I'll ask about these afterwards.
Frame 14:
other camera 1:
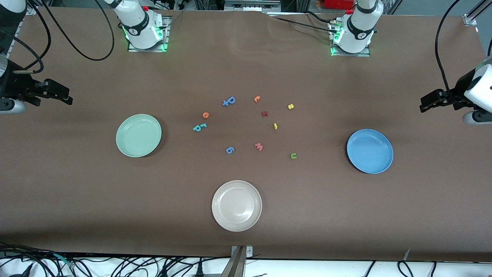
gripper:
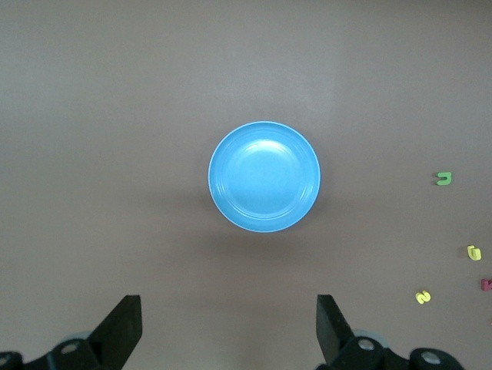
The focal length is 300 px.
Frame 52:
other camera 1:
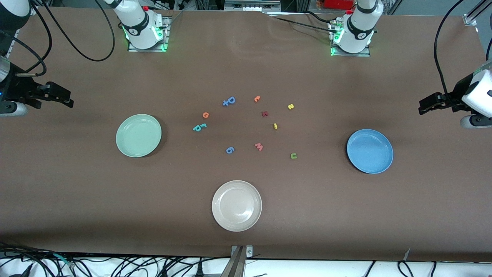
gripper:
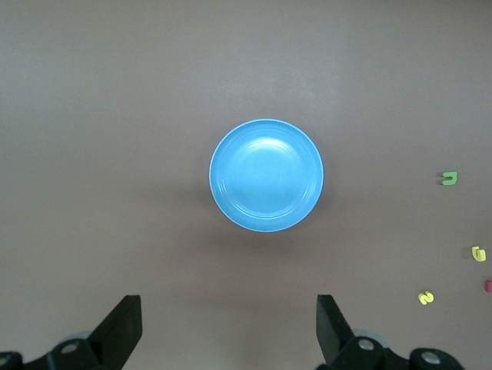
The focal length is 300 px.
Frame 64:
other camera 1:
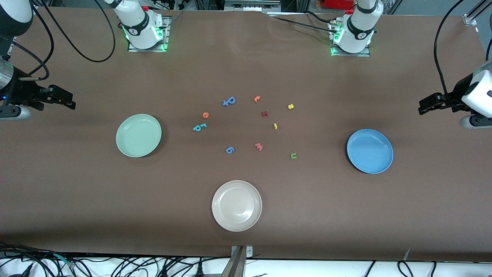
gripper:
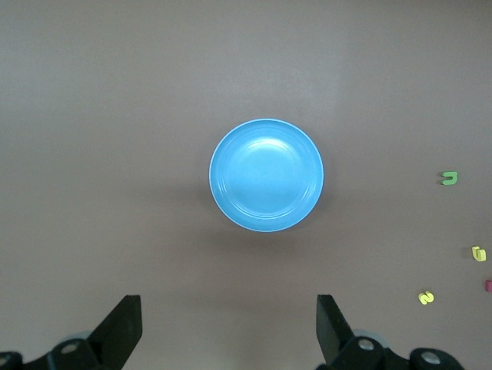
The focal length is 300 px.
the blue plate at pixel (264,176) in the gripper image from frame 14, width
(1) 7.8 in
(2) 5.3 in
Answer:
(1)
